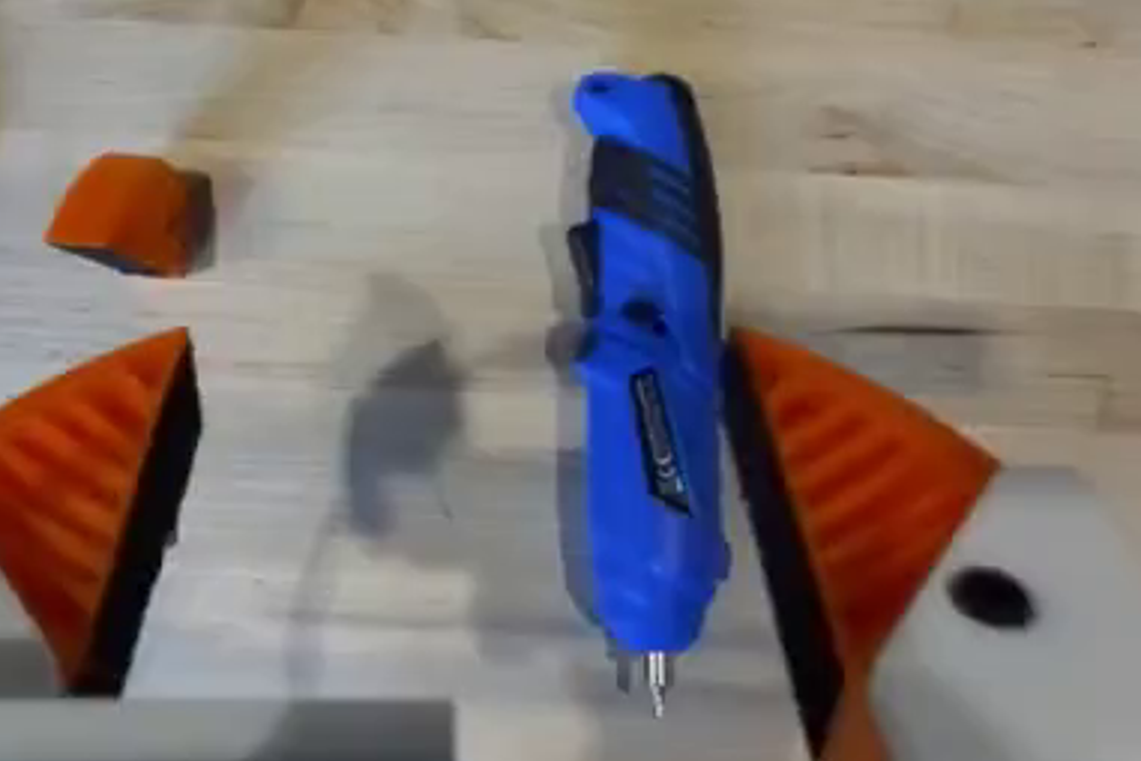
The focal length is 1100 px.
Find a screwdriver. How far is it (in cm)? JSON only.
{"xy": [642, 361], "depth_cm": 37.4}
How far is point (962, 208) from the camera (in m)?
0.418
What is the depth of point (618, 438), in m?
0.374
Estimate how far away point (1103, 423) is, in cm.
40.9
